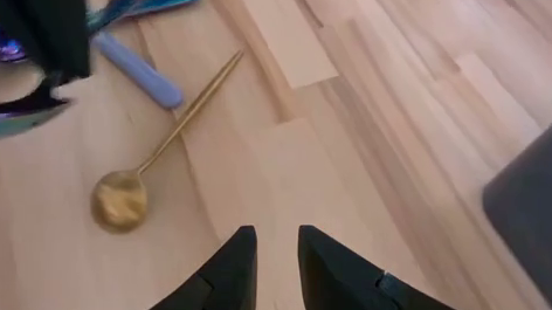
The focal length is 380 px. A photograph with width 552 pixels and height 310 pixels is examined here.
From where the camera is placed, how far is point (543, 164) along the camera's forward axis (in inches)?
8.29

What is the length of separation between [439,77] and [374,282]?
0.922 feet

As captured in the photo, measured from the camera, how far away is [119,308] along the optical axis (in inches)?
8.34

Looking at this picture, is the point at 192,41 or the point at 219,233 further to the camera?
the point at 192,41

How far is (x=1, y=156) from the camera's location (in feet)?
0.826

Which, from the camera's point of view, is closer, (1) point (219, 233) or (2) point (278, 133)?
(1) point (219, 233)

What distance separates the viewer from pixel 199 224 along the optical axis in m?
0.241

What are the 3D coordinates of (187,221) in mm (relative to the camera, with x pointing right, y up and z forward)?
(-57, -43, 241)

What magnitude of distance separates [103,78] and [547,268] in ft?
1.062

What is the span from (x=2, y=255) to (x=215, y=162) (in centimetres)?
14.7

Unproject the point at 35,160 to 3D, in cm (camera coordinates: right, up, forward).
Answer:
(-16.8, -0.4, 25.3)

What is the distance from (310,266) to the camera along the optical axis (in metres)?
0.098

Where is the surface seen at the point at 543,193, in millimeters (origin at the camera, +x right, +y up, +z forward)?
(143, -21, 213)

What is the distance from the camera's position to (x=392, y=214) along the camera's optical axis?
0.255m

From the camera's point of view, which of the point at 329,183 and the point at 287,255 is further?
the point at 329,183

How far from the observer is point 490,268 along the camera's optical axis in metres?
0.243

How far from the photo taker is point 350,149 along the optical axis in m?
0.277

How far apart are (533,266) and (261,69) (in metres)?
0.226

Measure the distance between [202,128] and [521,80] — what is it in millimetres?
256

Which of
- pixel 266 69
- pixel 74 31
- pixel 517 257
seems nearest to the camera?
pixel 74 31

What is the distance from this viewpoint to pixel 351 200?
0.845 ft

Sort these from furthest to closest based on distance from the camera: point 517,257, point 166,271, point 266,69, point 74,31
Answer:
1. point 266,69
2. point 517,257
3. point 166,271
4. point 74,31

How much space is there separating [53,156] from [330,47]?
0.230 metres
